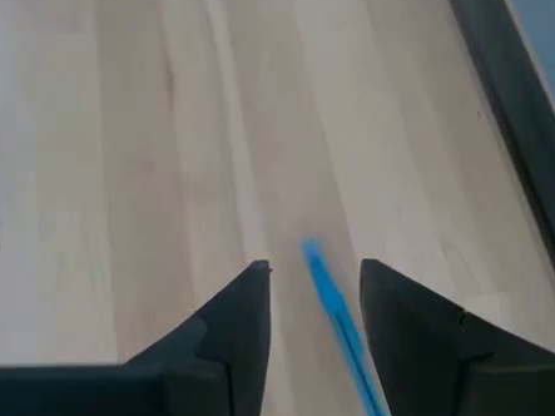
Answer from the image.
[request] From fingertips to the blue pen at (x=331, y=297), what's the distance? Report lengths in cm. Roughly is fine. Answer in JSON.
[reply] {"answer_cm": 12}
